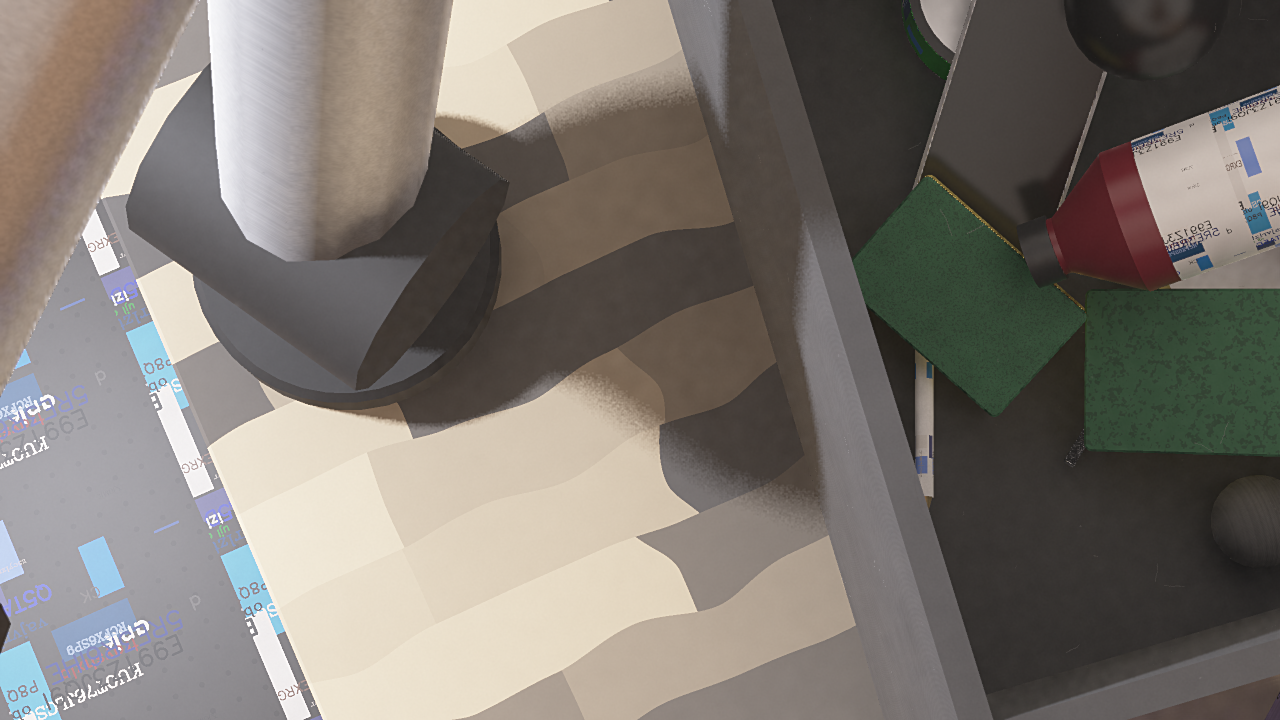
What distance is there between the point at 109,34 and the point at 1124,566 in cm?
68.0

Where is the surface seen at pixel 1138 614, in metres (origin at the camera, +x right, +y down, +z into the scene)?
(0.233, 0.119, 1.056)

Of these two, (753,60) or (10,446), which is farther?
(10,446)

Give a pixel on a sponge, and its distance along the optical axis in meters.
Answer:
(963,296), 1.029 meters

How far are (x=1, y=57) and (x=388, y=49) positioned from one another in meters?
0.26

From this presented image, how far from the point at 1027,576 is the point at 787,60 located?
1.030 ft

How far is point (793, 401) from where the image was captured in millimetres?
1052

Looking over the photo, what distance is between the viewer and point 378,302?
89.5cm

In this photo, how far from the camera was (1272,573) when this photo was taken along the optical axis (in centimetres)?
106.0

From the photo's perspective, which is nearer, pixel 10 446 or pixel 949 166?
pixel 949 166

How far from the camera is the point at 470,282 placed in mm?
1040

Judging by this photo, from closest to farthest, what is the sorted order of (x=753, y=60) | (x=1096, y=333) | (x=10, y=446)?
(x=753, y=60)
(x=1096, y=333)
(x=10, y=446)

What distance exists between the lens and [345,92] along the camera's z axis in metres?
0.75

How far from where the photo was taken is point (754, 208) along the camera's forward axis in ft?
3.27

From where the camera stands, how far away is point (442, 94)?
108.9 centimetres

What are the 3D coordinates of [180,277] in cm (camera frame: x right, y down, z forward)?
(-21.8, -3.9, 107.3)

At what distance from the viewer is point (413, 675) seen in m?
1.05

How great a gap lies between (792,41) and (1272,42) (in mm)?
233
